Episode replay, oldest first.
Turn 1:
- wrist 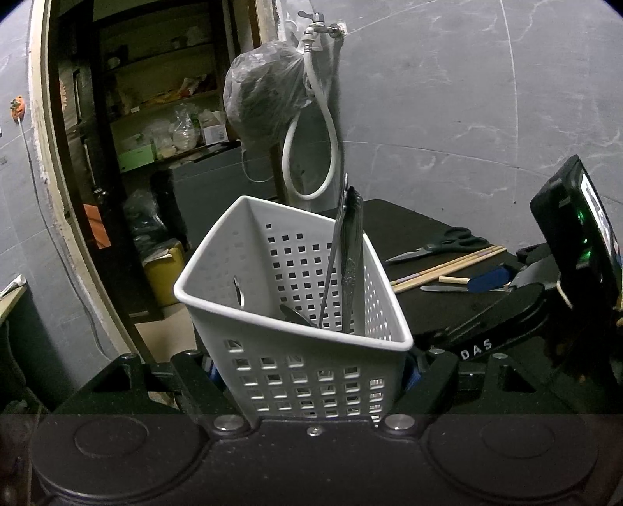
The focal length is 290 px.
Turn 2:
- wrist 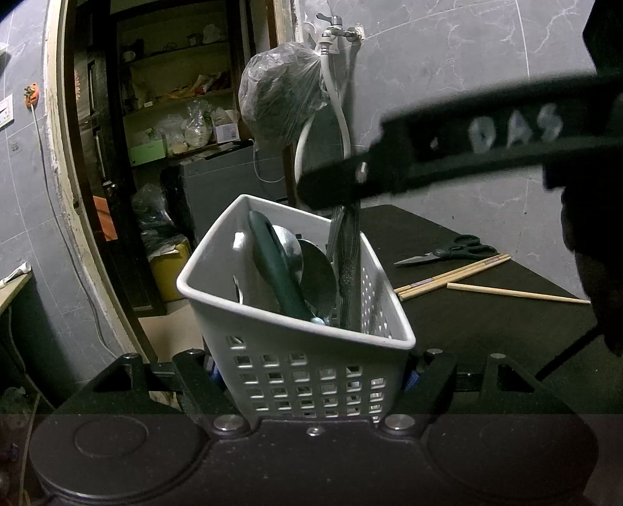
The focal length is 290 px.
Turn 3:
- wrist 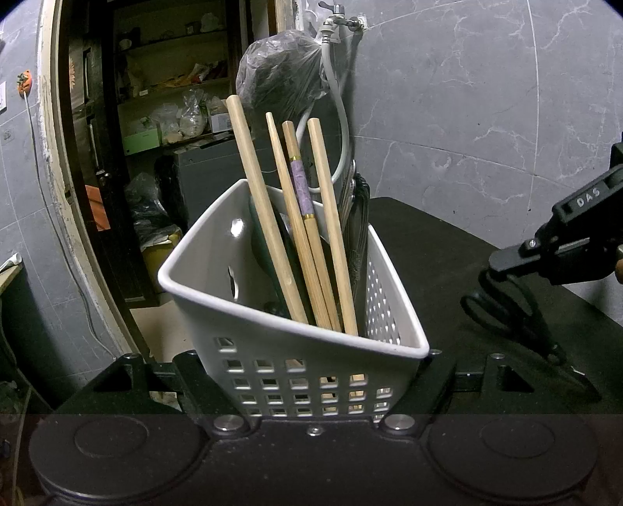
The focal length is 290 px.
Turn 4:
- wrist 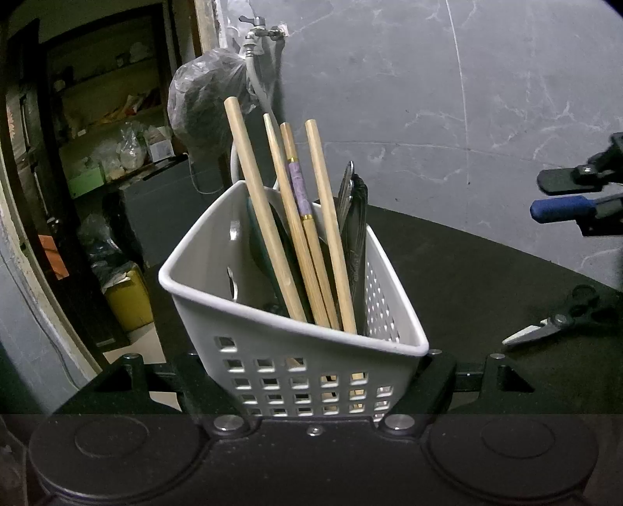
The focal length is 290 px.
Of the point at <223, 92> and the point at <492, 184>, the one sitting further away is the point at <223, 92>.
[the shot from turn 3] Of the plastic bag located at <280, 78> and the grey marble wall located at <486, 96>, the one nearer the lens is the grey marble wall.
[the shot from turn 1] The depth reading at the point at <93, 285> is 0.713 m.
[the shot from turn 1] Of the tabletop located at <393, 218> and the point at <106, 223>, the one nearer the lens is the tabletop located at <393, 218>.
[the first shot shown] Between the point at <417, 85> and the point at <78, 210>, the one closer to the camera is the point at <417, 85>.
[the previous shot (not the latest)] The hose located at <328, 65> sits 0.574 m from the camera.
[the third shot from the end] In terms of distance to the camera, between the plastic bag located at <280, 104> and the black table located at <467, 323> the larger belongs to the plastic bag.
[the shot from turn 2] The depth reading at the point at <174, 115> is 1.613 m.
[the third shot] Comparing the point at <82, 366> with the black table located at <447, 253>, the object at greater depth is the point at <82, 366>.
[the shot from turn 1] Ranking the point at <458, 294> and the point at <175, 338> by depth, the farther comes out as the point at <175, 338>.
